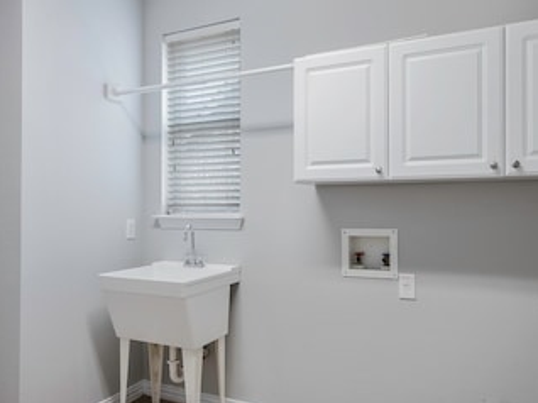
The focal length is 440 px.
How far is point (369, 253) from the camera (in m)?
2.37
